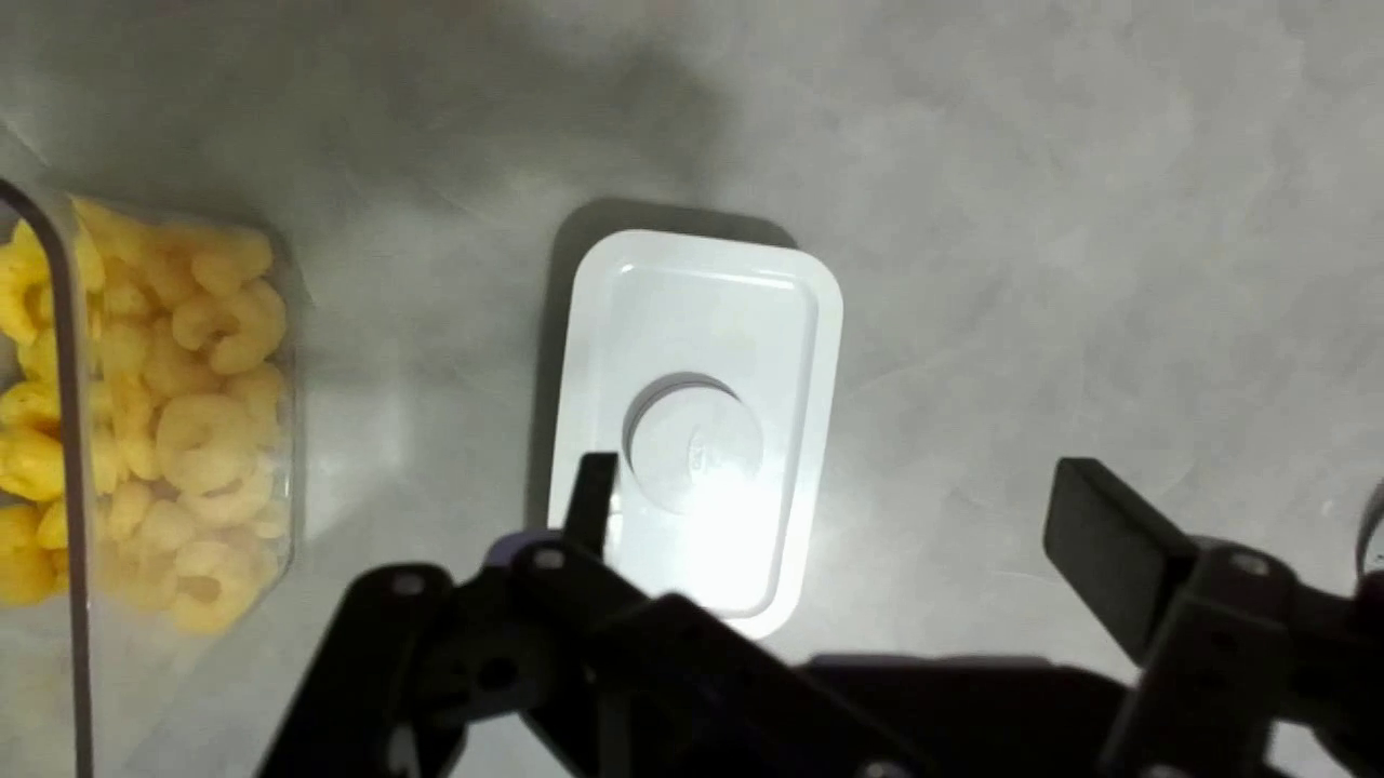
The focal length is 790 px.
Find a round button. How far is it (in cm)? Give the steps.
Pixel: (694, 439)
Edge pixels: (630, 466), (758, 426)
Size in pixels = sqrt((758 - 630)**2 + (466 - 426)**2) = 134 px
Real size ~ 5.8 cm
Depth = focal length * real size / size in pixels = 790 * 5.8 / 134 = 34.2 cm
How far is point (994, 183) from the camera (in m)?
0.343
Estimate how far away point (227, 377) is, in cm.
27.5
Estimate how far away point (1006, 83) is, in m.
0.336
